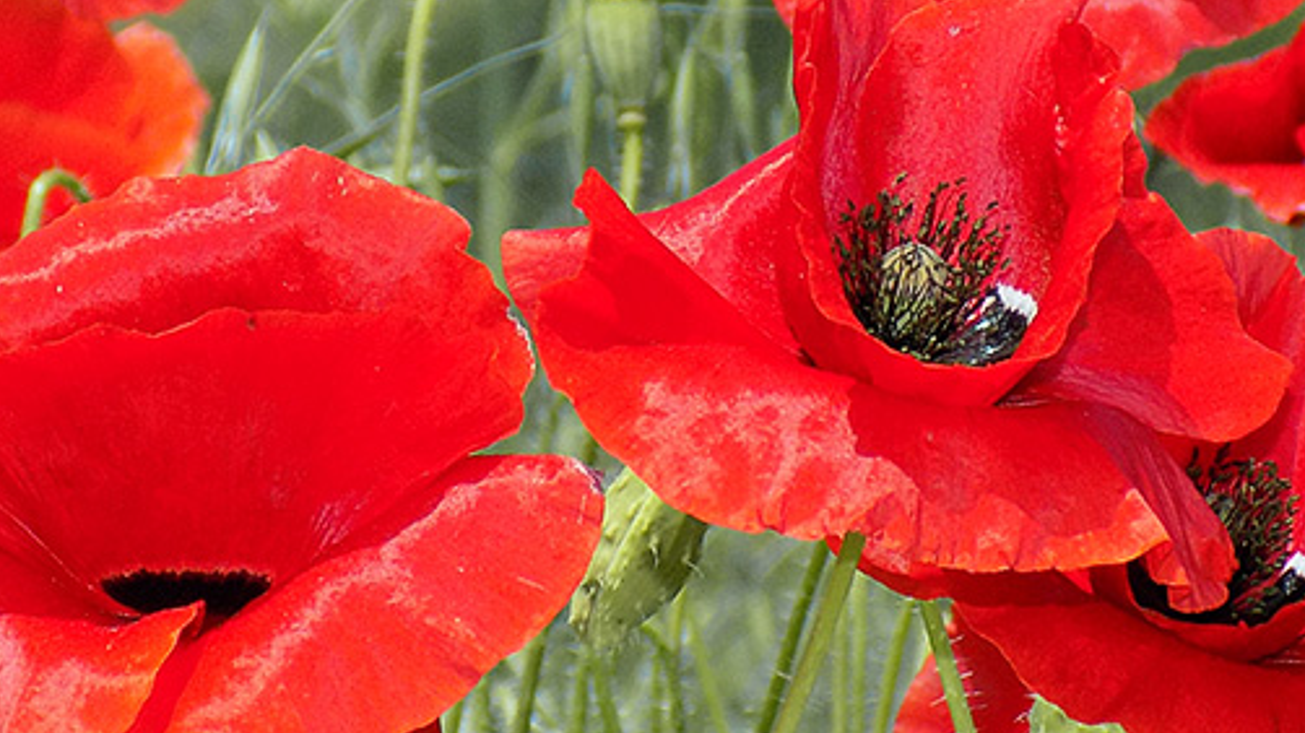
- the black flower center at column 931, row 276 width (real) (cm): 1.9
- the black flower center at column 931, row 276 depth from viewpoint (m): 0.366
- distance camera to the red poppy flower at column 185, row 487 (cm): 34.9
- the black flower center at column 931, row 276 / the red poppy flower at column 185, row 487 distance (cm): 6.7
